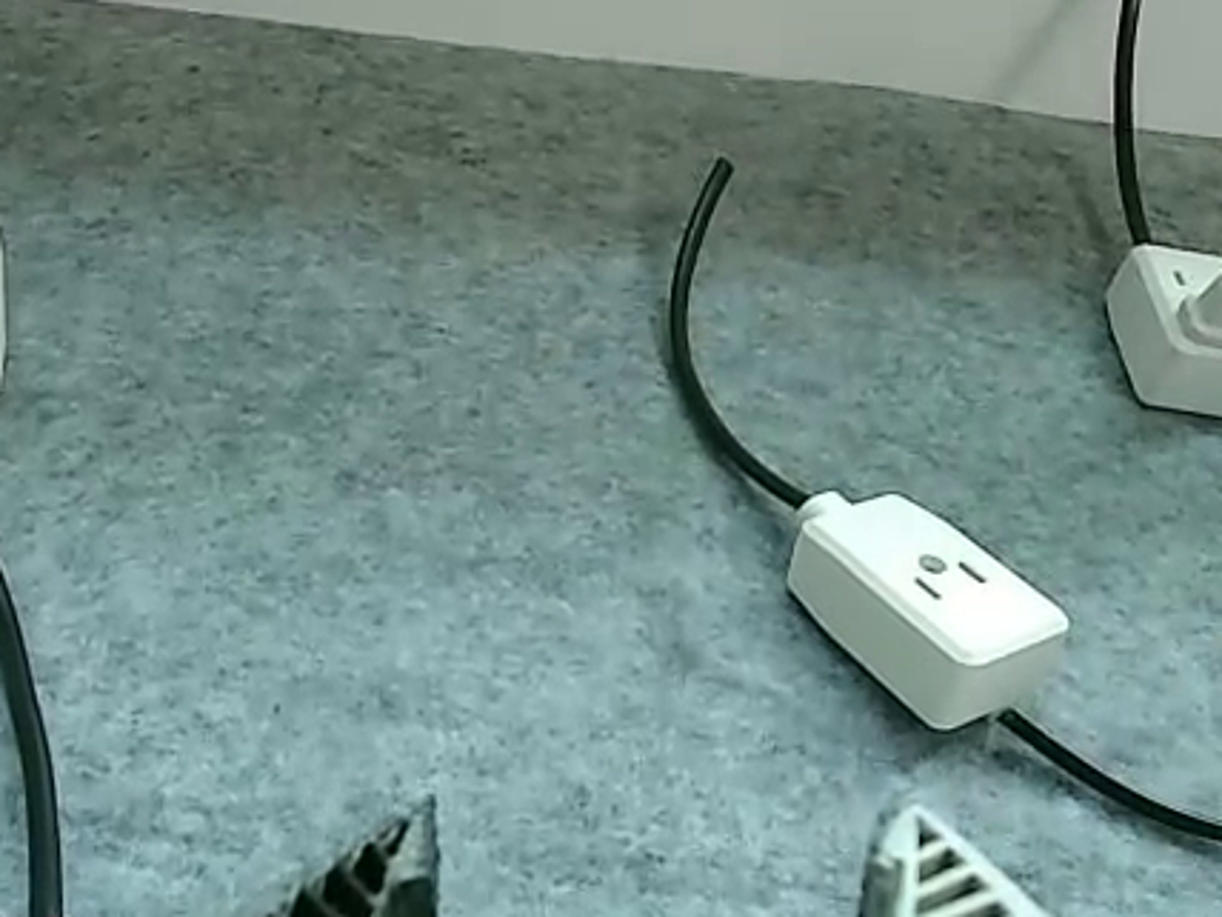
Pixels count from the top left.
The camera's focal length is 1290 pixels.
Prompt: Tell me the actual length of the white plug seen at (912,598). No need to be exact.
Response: approximately 6cm

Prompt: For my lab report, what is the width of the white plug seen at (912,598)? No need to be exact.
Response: approximately 3cm

